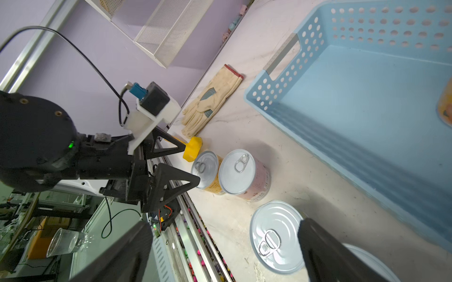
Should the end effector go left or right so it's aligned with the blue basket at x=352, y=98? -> Right.
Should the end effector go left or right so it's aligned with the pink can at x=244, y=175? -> Right.
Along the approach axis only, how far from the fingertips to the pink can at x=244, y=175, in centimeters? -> 14.6 cm.
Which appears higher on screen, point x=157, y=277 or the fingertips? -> The fingertips.
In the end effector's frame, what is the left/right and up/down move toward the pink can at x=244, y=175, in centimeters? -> 3.2 cm to the right, 8.1 cm down.
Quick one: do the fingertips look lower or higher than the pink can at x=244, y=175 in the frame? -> Lower.
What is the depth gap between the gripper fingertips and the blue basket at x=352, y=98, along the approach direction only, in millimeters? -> 200 mm.
